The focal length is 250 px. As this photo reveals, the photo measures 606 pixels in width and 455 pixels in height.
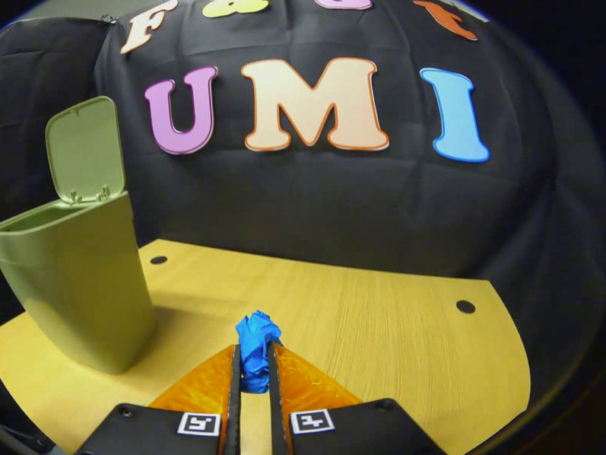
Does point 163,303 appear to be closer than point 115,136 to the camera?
No

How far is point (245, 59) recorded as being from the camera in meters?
0.506

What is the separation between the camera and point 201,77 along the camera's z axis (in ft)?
1.696

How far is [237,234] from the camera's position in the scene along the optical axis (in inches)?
27.26

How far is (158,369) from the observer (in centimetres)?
27.2

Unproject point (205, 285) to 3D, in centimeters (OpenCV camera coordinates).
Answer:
(-23.1, 16.0, 53.4)

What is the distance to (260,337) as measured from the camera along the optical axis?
131 millimetres

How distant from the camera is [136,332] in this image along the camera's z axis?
0.298 meters

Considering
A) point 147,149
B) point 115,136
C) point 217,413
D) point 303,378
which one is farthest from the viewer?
point 147,149

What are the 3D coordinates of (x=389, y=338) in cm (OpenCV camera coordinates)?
(17.3, 22.5, 39.0)

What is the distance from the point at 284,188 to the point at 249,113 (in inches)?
9.72

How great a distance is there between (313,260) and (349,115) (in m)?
0.445

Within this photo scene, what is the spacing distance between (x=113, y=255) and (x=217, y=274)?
34.4 centimetres

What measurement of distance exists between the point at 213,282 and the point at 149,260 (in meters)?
0.263

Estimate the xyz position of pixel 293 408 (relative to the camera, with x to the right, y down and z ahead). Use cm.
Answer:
(0.1, 7.7, 6.8)

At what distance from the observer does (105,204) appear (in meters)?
0.239

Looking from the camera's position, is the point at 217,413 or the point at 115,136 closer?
the point at 217,413

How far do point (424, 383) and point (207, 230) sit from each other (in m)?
0.716

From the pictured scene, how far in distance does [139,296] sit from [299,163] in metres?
0.487

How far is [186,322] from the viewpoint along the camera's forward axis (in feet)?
1.306

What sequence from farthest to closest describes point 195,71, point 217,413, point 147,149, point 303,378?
point 147,149 > point 195,71 > point 303,378 > point 217,413

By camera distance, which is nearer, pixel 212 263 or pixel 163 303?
pixel 163 303

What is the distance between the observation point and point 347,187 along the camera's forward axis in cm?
58.3
